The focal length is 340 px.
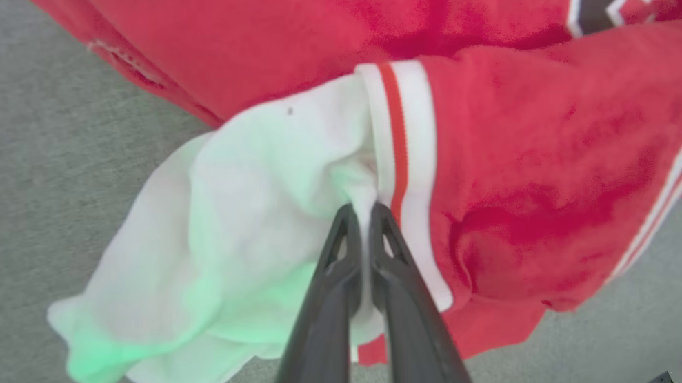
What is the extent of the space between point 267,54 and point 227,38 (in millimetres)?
12

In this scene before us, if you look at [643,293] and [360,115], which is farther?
[643,293]

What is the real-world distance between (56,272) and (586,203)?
189mm

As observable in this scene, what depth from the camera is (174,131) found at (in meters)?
0.117

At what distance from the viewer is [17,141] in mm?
110

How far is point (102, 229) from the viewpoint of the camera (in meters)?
0.122

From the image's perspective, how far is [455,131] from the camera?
0.097 meters

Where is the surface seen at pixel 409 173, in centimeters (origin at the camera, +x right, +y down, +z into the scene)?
(2.0, -0.5, 9.8)

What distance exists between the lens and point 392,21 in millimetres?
105

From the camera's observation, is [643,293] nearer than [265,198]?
No

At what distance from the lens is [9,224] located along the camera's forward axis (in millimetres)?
115

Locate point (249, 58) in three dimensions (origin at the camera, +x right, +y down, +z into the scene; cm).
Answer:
(-2.7, -4.0, 10.0)

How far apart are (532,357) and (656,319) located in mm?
99

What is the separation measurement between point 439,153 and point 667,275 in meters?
0.210

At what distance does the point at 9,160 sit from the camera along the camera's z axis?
0.110 meters

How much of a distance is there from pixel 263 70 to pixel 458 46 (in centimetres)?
6.6

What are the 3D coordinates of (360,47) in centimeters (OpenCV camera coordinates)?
(0.6, -4.6, 10.5)

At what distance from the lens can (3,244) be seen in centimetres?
11.6

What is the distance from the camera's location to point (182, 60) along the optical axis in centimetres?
9.7

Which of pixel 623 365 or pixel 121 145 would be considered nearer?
pixel 121 145

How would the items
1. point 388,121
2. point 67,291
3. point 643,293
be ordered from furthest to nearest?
point 643,293, point 67,291, point 388,121

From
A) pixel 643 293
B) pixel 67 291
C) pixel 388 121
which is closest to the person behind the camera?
pixel 388 121

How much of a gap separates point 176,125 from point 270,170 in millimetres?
43
